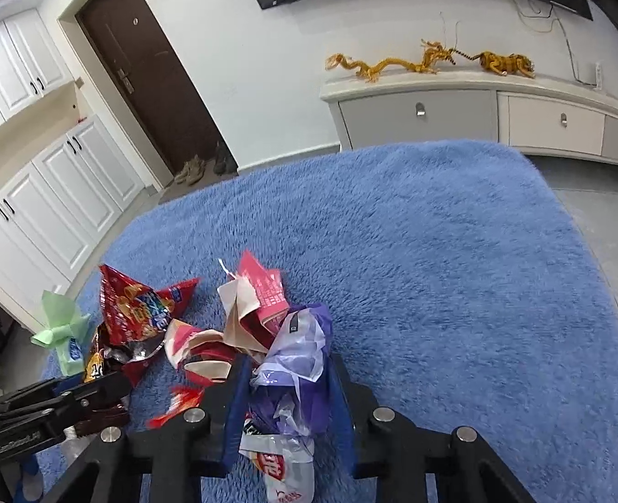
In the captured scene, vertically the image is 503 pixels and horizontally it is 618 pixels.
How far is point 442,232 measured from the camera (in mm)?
184

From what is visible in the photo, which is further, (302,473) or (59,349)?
(59,349)

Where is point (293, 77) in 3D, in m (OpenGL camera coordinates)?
(-0.053, 0.791, -1.093)

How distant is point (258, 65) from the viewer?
41.86 inches

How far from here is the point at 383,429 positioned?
0.065m

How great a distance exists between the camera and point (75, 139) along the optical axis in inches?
55.80

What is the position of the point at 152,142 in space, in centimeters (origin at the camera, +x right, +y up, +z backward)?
(-130.2, 98.6, -201.4)

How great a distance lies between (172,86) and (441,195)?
216.6cm

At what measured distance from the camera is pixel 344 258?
7.68 inches

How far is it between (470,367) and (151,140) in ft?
8.449

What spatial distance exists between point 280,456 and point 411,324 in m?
0.097

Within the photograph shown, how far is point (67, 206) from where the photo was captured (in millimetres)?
1379

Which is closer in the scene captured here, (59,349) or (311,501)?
(311,501)

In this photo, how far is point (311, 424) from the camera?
0.312ft

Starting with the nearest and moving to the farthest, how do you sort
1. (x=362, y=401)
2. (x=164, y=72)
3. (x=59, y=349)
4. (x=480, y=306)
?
(x=362, y=401) < (x=480, y=306) < (x=59, y=349) < (x=164, y=72)

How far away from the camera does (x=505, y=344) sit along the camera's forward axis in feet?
0.379

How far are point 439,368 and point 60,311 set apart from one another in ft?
1.132
